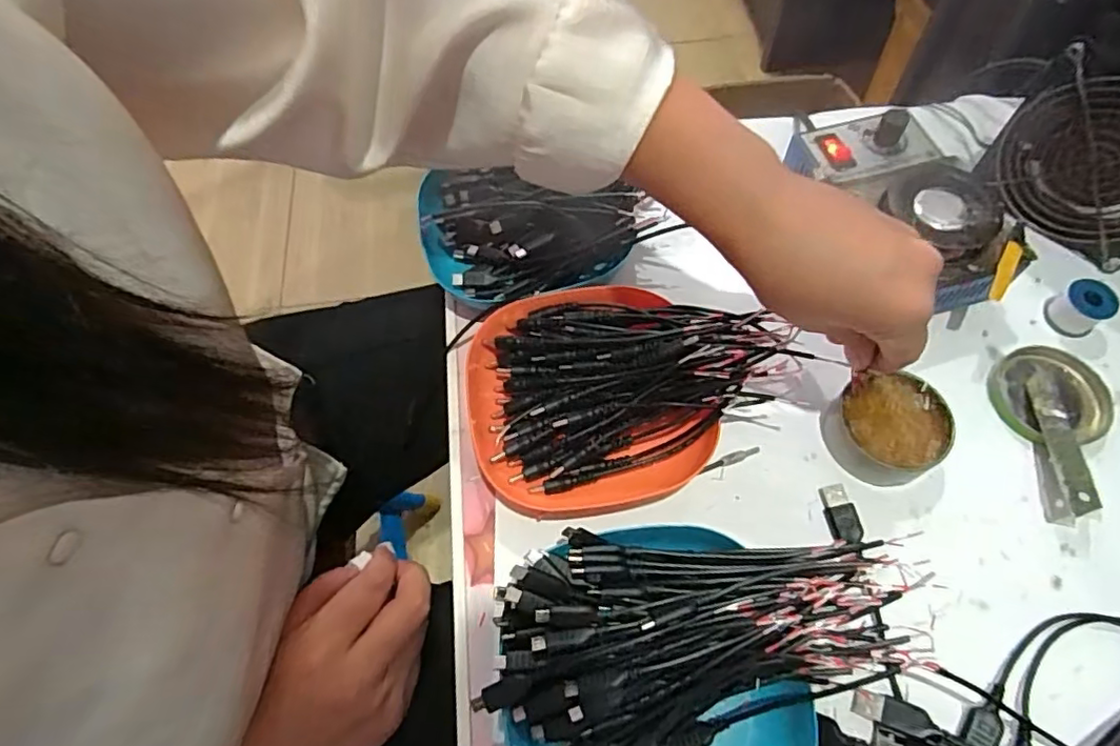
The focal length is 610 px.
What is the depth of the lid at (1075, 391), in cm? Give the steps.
Endpoints: (988, 397), (1112, 397)
True span ≈ 7.7 cm
Apparent span = 1112 - 988 = 124 px
Depth = focal length × true span / apparent span = 610 × 7.7 / 124 = 37.9 cm
